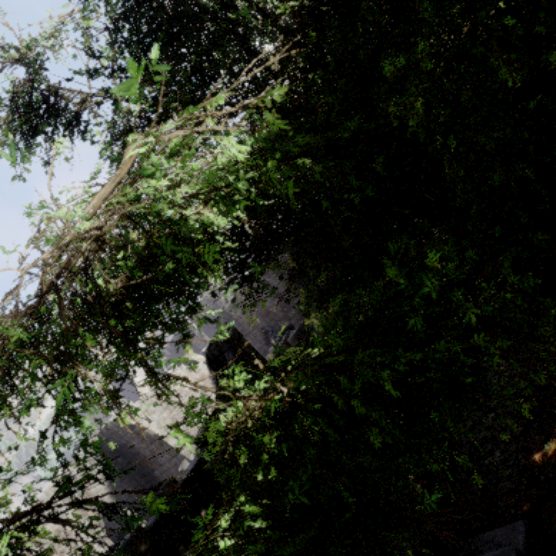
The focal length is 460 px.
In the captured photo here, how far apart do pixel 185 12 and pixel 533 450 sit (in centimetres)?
1101

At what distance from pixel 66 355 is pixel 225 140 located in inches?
43.4

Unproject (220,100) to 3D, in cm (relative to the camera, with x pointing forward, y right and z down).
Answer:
(169, -21, -66)

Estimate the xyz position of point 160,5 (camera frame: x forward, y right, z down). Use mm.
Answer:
(4423, -1148, -2684)

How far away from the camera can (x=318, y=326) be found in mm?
4957

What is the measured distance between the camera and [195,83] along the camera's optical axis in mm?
5225

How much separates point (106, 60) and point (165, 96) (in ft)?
2.33

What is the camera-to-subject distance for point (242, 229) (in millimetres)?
5846

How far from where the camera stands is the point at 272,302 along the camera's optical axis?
29.3 meters

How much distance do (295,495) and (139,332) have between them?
51.1 inches

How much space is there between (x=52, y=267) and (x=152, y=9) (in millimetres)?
3227

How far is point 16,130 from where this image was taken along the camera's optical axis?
5.58 meters

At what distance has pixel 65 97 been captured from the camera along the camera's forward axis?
5439 millimetres

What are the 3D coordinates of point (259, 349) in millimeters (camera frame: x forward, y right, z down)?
(32006, -1263, 4826)

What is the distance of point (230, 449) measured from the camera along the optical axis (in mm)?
3042

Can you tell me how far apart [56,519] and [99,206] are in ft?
4.89

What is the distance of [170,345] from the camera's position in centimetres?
4349

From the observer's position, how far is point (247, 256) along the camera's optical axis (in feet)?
20.6
